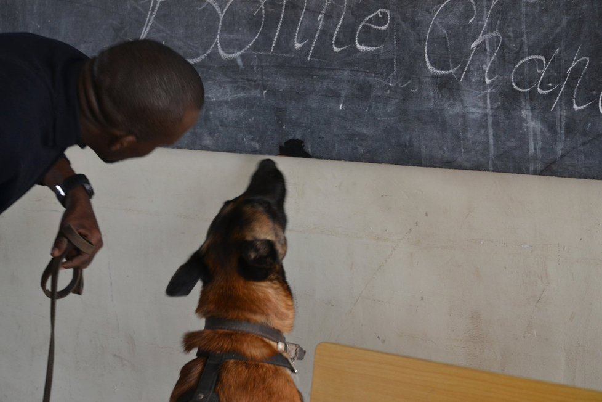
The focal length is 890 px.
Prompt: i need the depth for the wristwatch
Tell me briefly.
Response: Looks like 1.46 m.

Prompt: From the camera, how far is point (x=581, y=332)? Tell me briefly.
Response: About 1.56 m.

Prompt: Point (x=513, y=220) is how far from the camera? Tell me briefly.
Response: Somewhere near 1.58 m.

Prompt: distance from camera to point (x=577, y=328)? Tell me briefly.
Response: That's 1.56 m.

